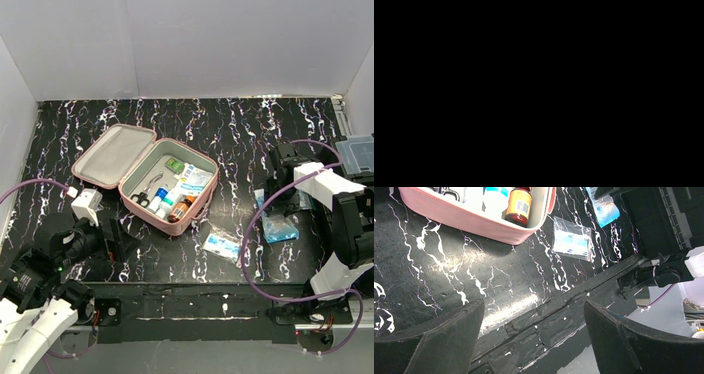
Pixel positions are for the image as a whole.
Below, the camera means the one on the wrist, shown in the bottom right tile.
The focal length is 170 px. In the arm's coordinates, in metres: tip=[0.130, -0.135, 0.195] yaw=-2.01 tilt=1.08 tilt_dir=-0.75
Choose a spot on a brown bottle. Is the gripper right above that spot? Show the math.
Brown bottle: pixel (519, 207)
Spot straight below the gripper: (484, 302)
Gap right in the image: about 0.043 m
Gap up in the image: about 0.172 m
Image right, in the arm's axes = (cos(yaw), sin(yaw)) = (cos(-2.01), sin(-2.01)) = (-0.425, -0.905)
Image up, in the arm's axes = (-sin(yaw), cos(yaw)) = (0.905, -0.425)
Move = gap right * image right + gap up * image up = 0.043 * (-0.425, -0.905) + 0.172 * (0.905, -0.425) = (0.137, -0.112) m
Target = tip + move = (0.130, -0.135) + (0.137, -0.112) = (0.267, -0.247) m
Distance to move = sqrt(0.137^2 + (-0.112)^2) = 0.177 m
Lined up (within 0.02 m)? 0.177 >= 0.02, so no
